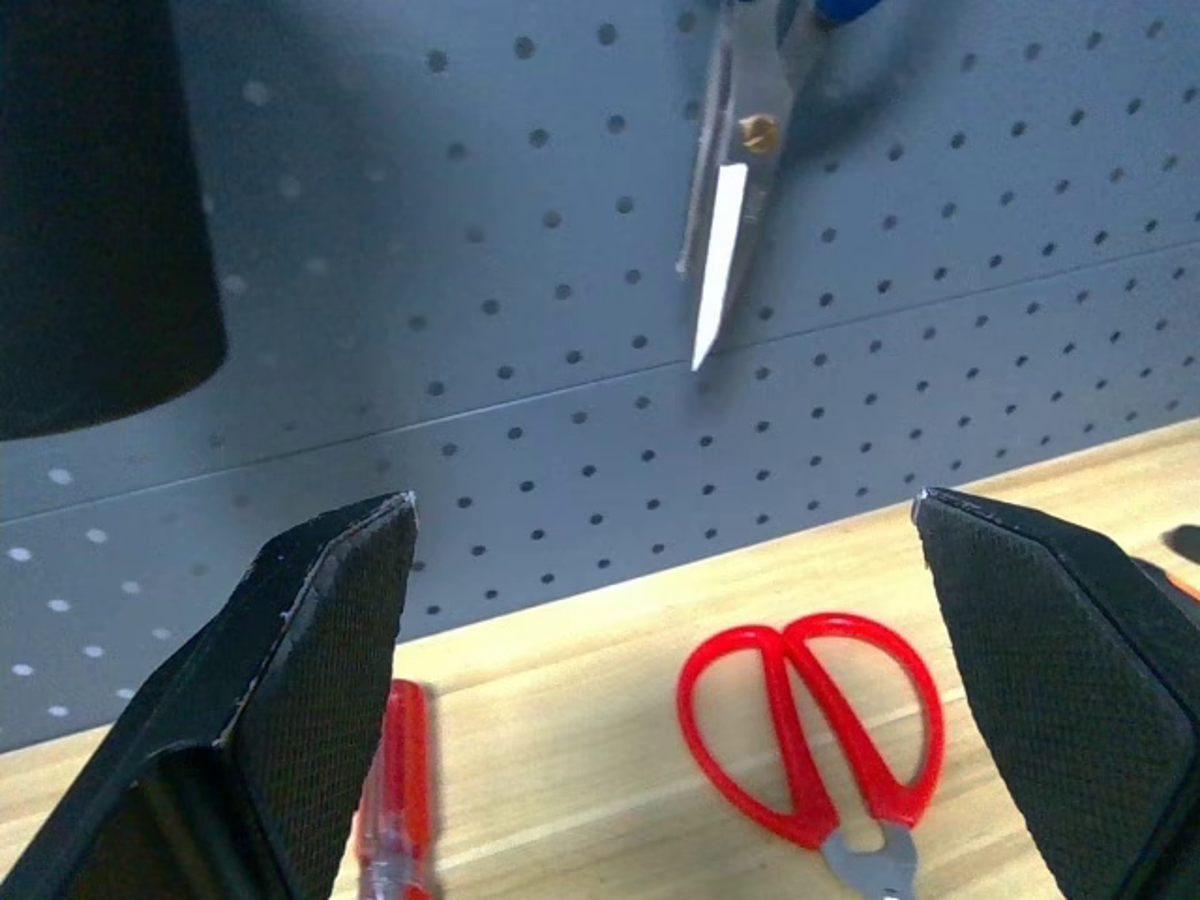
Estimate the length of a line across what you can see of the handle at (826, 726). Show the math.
True span ≈ 8.9 cm
Opposite edges: (695, 757), (938, 700)
Apparent span = √((938 − 695)² + (757 − 700)²) = 250 px
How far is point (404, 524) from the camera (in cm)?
10.0
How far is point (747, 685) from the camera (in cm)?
27.9
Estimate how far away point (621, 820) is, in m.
0.242
